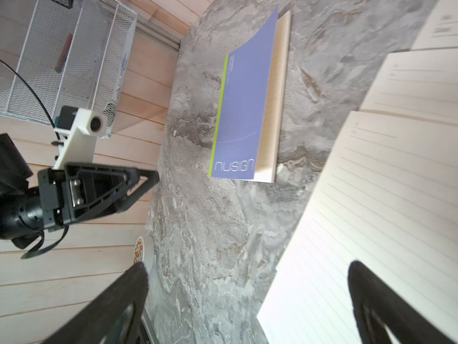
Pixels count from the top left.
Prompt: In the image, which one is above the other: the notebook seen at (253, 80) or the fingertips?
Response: The notebook seen at (253, 80) appears above the fingertips in the image.

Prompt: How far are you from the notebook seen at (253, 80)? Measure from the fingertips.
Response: Distance is 11 in.

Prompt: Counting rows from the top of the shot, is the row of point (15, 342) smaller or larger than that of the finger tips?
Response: The row number is larger for point (15, 342).

